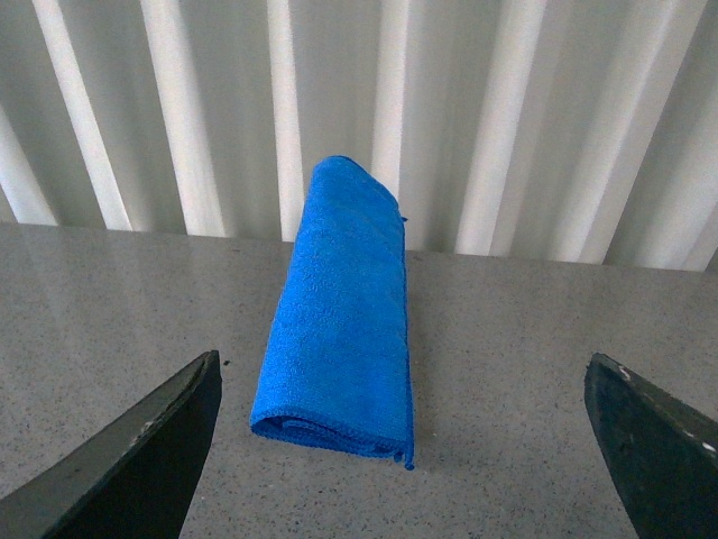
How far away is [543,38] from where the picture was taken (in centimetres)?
53.1

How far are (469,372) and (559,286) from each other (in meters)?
0.253

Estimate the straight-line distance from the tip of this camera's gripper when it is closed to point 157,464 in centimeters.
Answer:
5.1

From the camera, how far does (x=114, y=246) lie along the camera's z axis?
27.71 inches

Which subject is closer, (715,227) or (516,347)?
(516,347)

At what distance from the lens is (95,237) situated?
2.385 ft

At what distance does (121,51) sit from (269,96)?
0.211 metres

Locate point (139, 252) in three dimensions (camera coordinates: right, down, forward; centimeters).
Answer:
(-33.8, -3.7, 69.0)

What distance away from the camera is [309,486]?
368 millimetres

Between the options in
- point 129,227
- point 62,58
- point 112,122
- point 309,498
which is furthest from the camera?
point 129,227

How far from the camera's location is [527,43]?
52.9 centimetres

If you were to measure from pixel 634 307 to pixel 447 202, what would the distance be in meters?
0.302

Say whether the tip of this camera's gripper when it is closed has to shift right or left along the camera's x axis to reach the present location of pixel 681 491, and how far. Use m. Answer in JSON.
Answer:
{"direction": "right", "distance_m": 0.045}

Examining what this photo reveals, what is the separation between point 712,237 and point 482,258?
0.349m

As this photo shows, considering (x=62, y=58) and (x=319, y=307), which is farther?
(x=62, y=58)

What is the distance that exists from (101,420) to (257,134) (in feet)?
1.423

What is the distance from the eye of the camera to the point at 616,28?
54.7 centimetres

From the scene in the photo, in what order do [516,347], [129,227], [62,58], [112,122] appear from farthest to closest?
1. [129,227]
2. [112,122]
3. [62,58]
4. [516,347]

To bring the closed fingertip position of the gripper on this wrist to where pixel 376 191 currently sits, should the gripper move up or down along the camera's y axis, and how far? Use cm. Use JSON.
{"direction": "up", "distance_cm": 12.1}

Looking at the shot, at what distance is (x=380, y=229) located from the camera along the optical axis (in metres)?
0.480

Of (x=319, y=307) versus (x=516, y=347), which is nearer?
(x=319, y=307)

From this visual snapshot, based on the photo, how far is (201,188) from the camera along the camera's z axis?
685mm

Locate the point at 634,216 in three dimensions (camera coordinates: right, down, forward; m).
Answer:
(0.437, -0.095, 0.703)

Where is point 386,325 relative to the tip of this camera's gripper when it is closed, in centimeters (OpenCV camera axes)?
(1.5, 2.0, 27.9)

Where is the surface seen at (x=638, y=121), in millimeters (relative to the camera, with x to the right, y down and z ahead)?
(369, -203, 583)

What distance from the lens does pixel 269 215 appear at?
28.92 inches

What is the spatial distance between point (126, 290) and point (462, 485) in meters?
0.486
